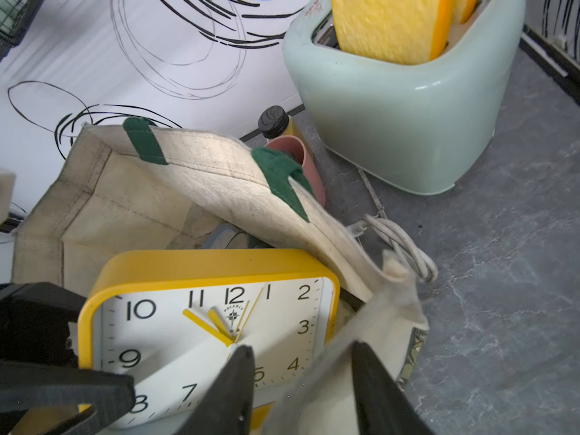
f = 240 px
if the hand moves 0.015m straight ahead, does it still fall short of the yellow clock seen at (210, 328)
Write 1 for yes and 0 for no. 1
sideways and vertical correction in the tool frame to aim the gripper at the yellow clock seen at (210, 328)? left by 0.052m; down by 0.025m
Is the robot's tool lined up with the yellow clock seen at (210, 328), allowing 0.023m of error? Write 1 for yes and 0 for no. 0
